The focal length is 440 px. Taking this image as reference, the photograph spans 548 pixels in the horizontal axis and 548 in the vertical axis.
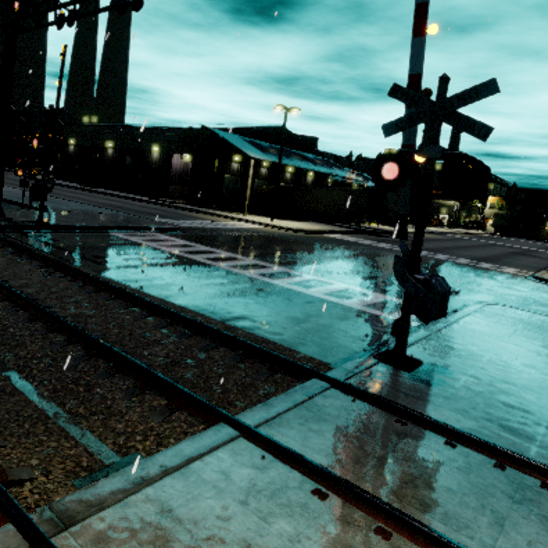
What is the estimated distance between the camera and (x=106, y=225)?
68.2 feet

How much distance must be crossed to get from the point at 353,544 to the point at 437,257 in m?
28.8

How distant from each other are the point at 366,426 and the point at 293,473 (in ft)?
5.06

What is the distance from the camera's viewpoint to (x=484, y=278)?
23.7 m

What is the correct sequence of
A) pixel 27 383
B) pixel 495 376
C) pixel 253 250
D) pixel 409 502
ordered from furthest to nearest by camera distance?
pixel 253 250 → pixel 495 376 → pixel 27 383 → pixel 409 502

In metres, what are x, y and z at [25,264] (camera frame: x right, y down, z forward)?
(-6.94, -0.32, 12.10)

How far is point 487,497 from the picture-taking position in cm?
498

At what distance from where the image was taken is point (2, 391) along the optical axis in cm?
580

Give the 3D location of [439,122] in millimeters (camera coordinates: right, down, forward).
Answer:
(2853, -2658, 7587)

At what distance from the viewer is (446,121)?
7455 mm

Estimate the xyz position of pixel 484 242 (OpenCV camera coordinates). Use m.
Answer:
(26.66, -4.43, 57.80)

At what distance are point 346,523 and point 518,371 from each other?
247 inches

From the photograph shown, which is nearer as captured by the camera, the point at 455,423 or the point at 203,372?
the point at 455,423

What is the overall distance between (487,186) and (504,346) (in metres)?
4.64

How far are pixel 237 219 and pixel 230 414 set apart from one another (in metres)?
32.6

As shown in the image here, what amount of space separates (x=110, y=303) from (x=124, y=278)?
2.93m

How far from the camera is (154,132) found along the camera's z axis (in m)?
47.3

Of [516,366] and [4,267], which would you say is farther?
[4,267]

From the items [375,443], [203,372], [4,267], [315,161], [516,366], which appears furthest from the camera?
[315,161]

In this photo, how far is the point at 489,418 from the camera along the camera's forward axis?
268 inches

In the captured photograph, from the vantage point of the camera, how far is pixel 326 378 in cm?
700

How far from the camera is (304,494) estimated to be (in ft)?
14.8

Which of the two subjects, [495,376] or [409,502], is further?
[495,376]
